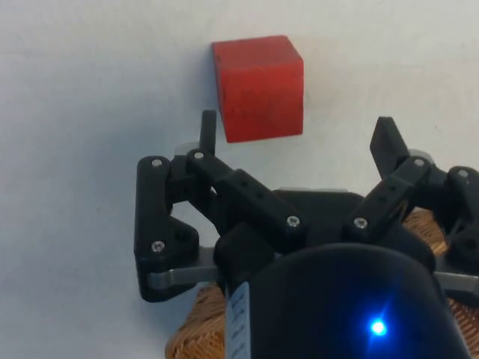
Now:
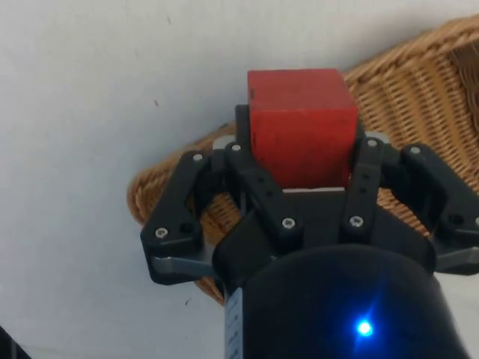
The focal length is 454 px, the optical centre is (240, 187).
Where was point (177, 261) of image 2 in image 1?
moved
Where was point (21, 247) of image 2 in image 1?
out of view
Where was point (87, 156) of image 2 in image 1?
[110, 291]
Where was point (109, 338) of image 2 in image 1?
out of view
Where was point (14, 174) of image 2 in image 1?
[28, 305]
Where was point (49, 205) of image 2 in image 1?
[57, 330]
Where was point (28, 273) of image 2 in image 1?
out of view
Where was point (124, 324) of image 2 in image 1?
out of view
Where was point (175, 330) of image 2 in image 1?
out of view
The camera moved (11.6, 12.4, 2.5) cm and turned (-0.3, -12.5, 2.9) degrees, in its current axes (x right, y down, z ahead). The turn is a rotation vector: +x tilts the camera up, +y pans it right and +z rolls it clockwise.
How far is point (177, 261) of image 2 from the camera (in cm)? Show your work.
In image 1: it moved, so can't triangulate
Depth ≈ 15.1 cm
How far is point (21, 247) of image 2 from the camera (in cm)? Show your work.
In image 1: out of view, so can't triangulate
Depth ≈ 47.5 cm
